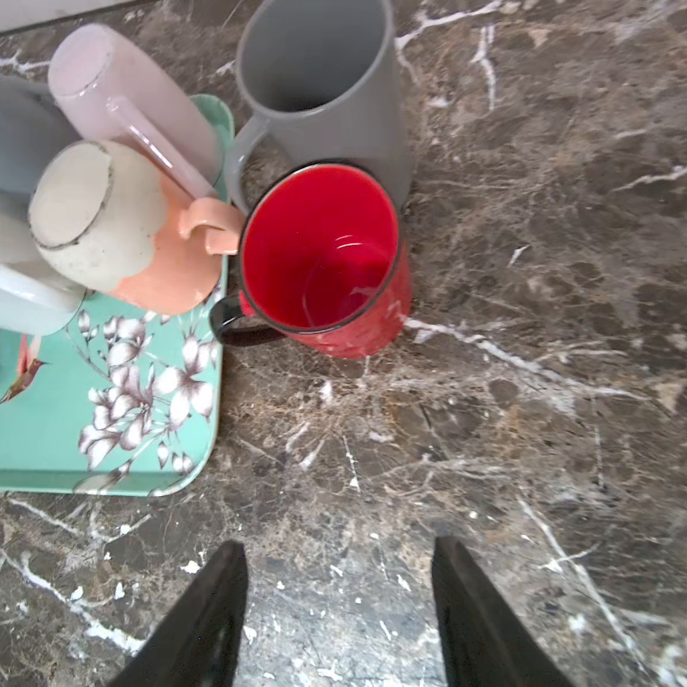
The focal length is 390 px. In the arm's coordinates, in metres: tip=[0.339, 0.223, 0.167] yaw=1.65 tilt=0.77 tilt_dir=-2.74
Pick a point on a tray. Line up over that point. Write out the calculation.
Tray: pixel (29, 458)
Going straight down, the gripper lands at: (411, 489)
Error right in the picture ≈ -0.317 m
Error up in the picture ≈ 0.018 m
Picture right, in the arm's axes = (cos(yaw), sin(yaw)) = (cos(1.65), sin(1.65)) = (-0.079, 0.997)
Picture up, in the arm's axes = (-sin(yaw), cos(yaw)) = (-0.997, -0.079)
Move = error right · picture right + error up · picture up = -0.317 · (-0.079, 0.997) + 0.018 · (-0.997, -0.079) = (0.007, -0.317) m
Target = tip + move = (0.339, 0.223) + (0.007, -0.317) = (0.346, -0.094) m
Length of the move = √(0.007² + (-0.317)²) = 0.317 m
Already lined up (within 0.02 m)? 0.317 ≥ 0.02, so no
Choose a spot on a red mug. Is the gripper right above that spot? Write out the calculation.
Red mug: pixel (324, 268)
Going straight down, the gripper lands at: (411, 489)
Error right in the picture ≈ -0.052 m
Error up in the picture ≈ 0.141 m
Picture right, in the arm's axes = (cos(yaw), sin(yaw)) = (cos(1.65), sin(1.65)) = (-0.079, 0.997)
Picture up, in the arm's axes = (-sin(yaw), cos(yaw)) = (-0.997, -0.079)
Move = error right · picture right + error up · picture up = -0.052 · (-0.079, 0.997) + 0.141 · (-0.997, -0.079) = (-0.136, -0.063) m
Target = tip + move = (0.339, 0.223) + (-0.136, -0.063) = (0.203, 0.160) m
Length of the move = √((-0.136)² + (-0.063)²) = 0.150 m
Lined up (within 0.02 m)? 0.150 ≥ 0.02, so no
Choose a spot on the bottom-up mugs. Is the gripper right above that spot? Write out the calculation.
Bottom-up mugs: pixel (101, 208)
Going straight down, the gripper lands at: (411, 489)
Error right in the picture ≈ -0.154 m
Error up in the picture ≈ 0.149 m
Picture right, in the arm's axes = (cos(yaw), sin(yaw)) = (cos(1.65), sin(1.65)) = (-0.079, 0.997)
Picture up, in the arm's axes = (-sin(yaw), cos(yaw)) = (-0.997, -0.079)
Move = error right · picture right + error up · picture up = -0.154 · (-0.079, 0.997) + 0.149 · (-0.997, -0.079) = (-0.136, -0.165) m
Target = tip + move = (0.339, 0.223) + (-0.136, -0.165) = (0.203, 0.058) m
Length of the move = √((-0.136)² + (-0.165)²) = 0.214 m
Lined up (within 0.02 m)? 0.214 ≥ 0.02, so no
